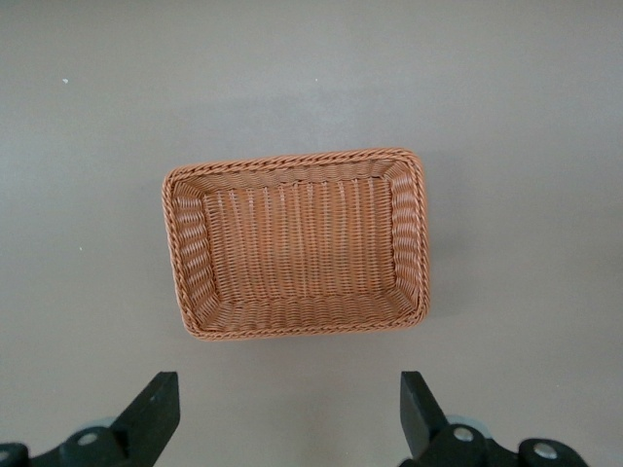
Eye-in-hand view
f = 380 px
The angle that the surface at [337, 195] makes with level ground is 1°.
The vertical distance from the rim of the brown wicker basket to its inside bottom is 2.2 inches.
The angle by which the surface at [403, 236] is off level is 64°.
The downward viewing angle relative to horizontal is 81°.
